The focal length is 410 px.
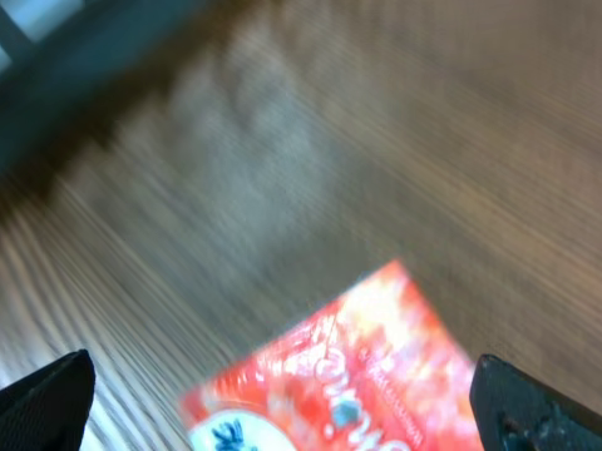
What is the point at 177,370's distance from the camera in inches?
5.50

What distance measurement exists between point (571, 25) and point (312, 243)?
0.138 metres

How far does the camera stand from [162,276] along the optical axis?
0.154m

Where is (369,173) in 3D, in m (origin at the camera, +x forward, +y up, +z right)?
(0.156, 0.020, 0.026)

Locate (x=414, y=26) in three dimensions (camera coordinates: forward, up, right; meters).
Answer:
(0.179, 0.087, 0.049)

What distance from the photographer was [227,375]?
4.17 inches

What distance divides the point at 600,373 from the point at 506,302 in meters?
0.031

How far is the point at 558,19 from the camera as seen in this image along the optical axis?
170 millimetres

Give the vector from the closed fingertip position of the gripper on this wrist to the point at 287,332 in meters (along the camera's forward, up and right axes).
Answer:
(0.044, -0.002, 0.000)

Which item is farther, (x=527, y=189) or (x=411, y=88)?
(x=411, y=88)

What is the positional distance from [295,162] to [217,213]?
37 mm

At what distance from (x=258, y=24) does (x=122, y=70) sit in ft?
0.230

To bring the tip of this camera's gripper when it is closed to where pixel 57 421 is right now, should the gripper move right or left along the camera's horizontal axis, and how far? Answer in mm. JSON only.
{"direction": "left", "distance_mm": 44}

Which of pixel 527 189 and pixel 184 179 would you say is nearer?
pixel 527 189

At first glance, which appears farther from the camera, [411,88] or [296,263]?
[411,88]

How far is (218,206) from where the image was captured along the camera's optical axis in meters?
0.161

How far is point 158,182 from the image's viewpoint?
16.9 cm

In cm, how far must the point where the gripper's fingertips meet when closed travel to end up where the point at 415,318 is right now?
3.7

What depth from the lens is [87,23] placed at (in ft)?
0.528

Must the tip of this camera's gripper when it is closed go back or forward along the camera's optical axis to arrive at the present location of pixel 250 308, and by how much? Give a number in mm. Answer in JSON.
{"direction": "forward", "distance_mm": 49}

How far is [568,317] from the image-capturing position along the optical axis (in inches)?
5.07

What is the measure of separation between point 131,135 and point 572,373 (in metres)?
0.188

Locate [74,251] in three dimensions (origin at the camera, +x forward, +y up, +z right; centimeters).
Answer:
(16.4, -1.1, -9.4)

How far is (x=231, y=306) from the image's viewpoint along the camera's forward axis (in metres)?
0.145

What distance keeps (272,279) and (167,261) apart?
0.141 feet
